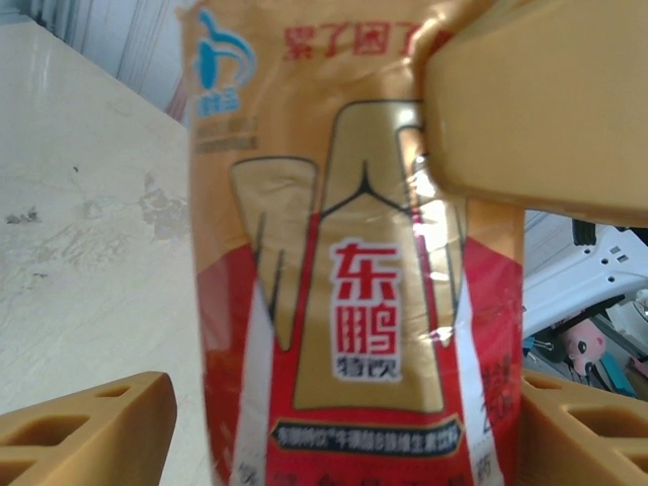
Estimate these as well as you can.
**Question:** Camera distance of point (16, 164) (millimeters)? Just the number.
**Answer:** 443

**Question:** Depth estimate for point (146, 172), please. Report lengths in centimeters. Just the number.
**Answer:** 54.7

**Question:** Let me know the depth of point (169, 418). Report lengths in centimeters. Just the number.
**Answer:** 9.2

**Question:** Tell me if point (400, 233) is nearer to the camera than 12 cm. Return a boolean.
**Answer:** true

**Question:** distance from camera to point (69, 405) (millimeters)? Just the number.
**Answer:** 74

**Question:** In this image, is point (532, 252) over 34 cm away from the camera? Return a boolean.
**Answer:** true

